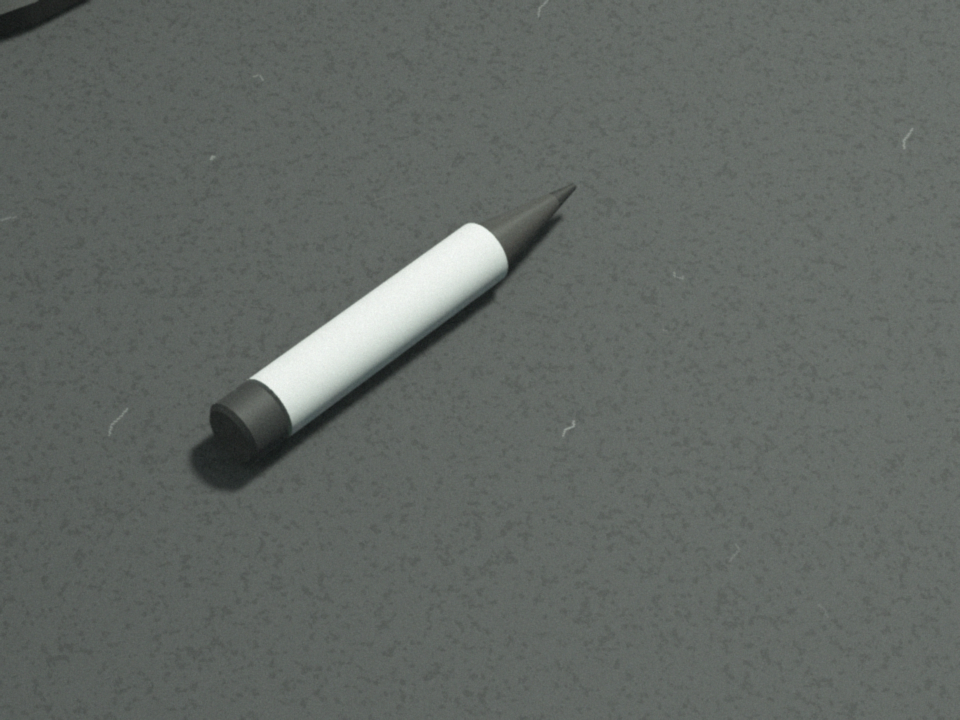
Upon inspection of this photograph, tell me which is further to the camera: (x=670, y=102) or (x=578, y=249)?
(x=670, y=102)

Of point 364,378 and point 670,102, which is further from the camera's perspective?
point 670,102

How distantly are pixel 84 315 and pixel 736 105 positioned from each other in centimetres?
15.5

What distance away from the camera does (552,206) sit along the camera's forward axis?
0.454m

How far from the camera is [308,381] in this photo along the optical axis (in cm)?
41.4

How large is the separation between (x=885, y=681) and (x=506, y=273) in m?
0.113

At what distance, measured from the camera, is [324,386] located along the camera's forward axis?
0.416m

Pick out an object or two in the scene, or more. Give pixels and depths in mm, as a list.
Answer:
- marker (375, 330): 423 mm

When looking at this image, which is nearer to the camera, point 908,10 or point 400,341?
point 400,341

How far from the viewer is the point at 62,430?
0.417m

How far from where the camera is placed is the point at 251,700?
38.3cm

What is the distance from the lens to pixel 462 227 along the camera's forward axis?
444mm

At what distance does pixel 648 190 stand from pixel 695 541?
0.092m

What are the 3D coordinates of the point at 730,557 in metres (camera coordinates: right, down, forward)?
(0.047, 0.037, 0.411)

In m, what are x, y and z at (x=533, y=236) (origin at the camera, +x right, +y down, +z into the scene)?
(0.011, -0.026, 0.451)

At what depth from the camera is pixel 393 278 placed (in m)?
0.433

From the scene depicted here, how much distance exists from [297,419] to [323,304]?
3.8 cm

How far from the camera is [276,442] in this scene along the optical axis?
16.21 inches
